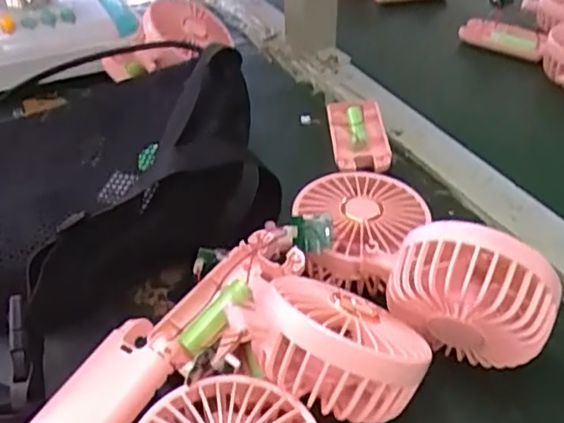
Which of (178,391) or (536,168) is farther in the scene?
(536,168)

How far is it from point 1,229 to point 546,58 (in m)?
0.485

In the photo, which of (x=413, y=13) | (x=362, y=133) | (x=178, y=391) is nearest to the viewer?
(x=178, y=391)

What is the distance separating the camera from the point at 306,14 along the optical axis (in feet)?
1.900

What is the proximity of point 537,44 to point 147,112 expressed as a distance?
392 millimetres

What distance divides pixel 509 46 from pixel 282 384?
44.3 centimetres

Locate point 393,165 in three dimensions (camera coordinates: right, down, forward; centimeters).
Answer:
(8.7, -3.6, 48.4)

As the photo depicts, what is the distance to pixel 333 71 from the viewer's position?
1.865ft

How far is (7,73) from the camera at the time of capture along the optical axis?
0.527m

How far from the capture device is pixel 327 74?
22.31 inches

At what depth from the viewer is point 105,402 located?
0.308m

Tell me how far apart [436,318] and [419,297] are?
0.016 metres

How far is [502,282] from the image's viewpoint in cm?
29.6

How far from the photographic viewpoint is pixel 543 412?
0.325 metres

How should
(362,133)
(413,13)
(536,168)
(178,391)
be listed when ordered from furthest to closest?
(413,13) > (536,168) > (362,133) > (178,391)

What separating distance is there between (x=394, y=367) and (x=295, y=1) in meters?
0.399

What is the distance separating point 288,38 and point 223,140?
236 mm

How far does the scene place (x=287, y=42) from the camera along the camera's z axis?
0.600 metres

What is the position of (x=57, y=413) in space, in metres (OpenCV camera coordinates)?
(-0.112, 0.101, 0.311)

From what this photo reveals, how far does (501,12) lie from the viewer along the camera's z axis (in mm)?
615

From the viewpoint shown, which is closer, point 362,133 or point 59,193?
point 59,193

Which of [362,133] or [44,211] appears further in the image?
[362,133]

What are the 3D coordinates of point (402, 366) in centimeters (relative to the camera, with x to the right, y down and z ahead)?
(5.4, 7.0, 28.0)
